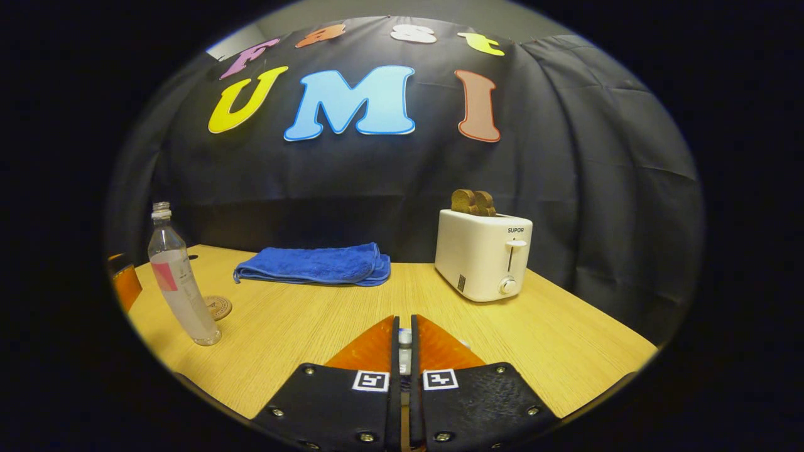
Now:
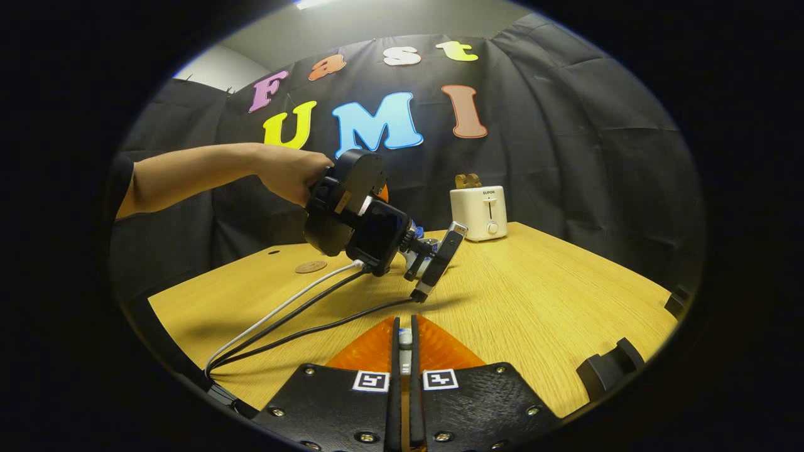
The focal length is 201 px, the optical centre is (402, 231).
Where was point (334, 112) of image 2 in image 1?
[304, 79]
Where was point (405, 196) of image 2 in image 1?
[372, 207]
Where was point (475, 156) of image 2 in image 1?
[480, 165]
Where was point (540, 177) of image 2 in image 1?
[555, 208]
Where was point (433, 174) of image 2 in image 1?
[417, 181]
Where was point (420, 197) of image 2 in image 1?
[394, 212]
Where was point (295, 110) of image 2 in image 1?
[261, 76]
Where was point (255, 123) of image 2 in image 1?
[217, 90]
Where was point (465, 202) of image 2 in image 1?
[472, 238]
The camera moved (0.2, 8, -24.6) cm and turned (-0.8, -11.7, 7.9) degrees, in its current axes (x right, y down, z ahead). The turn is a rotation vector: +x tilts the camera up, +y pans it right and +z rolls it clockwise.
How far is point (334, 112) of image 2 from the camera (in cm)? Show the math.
Match in image 1: (304, 79)
Lens distortion: too large to triangulate
Estimated depth ~ 68.4 cm
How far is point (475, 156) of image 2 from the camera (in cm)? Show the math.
Match in image 1: (480, 165)
Lens distortion: too large to triangulate
Estimated depth ~ 69.3 cm
